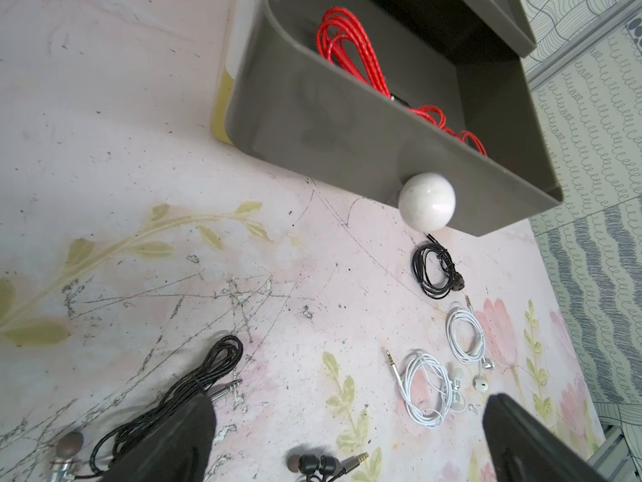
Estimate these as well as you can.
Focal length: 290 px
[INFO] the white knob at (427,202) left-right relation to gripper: Right.
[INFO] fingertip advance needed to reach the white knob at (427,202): 0.074 m.
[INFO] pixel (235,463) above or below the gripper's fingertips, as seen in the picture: Below.
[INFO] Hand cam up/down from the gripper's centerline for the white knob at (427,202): Up.
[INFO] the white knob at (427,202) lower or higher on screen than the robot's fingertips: Higher.
